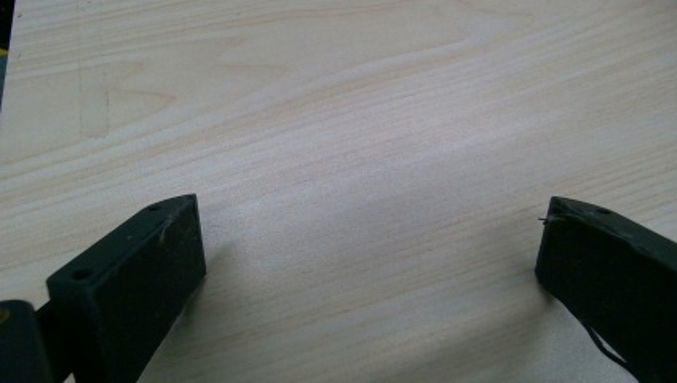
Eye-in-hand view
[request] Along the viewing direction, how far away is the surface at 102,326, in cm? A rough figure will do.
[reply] 6
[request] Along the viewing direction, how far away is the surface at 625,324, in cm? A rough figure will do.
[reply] 7
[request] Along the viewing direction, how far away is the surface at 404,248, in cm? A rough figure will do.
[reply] 13
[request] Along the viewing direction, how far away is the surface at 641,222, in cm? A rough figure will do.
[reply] 14
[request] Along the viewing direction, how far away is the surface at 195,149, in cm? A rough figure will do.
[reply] 15
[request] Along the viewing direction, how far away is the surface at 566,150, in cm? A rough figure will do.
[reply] 15
